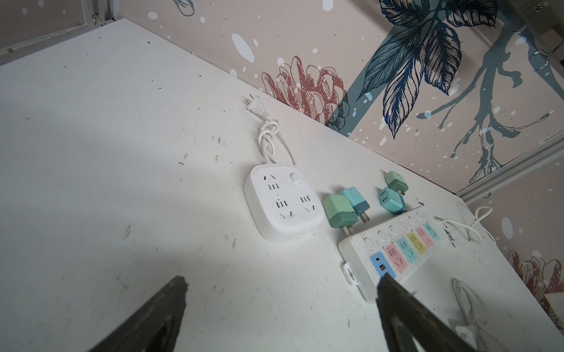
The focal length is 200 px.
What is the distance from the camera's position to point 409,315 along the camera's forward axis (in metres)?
0.072

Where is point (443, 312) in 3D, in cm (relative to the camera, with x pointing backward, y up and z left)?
(-31.7, -21.1, -26.0)

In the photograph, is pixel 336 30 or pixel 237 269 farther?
pixel 336 30

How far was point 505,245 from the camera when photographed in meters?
0.642

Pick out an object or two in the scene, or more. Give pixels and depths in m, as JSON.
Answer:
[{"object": "white socket cube", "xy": [284, 204], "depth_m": 0.250}]

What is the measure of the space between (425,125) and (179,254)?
2.306 feet

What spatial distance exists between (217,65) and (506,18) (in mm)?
648

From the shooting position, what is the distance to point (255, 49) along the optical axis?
0.459m

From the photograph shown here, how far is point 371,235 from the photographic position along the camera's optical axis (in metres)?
0.297

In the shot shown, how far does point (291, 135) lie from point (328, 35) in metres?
0.233

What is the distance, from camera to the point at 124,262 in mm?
165

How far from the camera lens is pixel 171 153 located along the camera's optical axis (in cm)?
25.0

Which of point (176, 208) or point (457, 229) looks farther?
point (457, 229)

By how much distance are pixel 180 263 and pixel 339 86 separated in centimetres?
50.6

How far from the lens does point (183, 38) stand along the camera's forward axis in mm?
442

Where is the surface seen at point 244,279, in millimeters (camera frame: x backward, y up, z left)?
(-202, -103, 37)

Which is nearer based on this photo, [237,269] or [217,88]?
[237,269]

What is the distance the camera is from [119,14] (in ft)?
1.344
